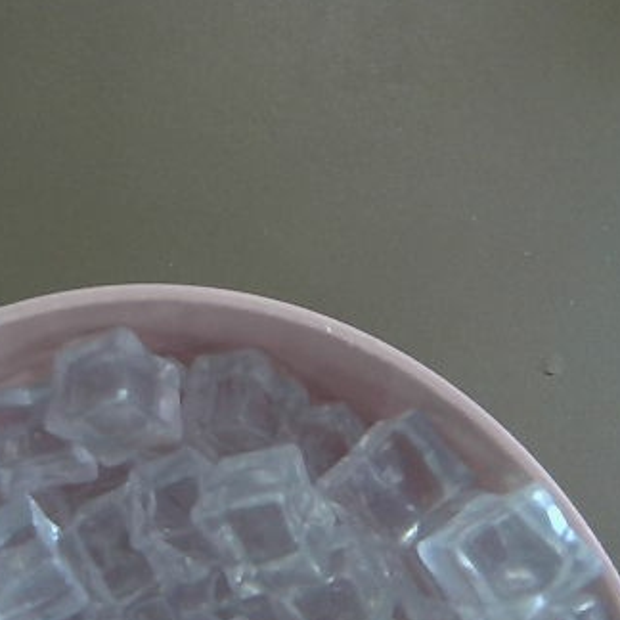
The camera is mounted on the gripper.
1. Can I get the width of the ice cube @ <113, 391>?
2.9 centimeters
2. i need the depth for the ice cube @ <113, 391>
19.7 centimeters
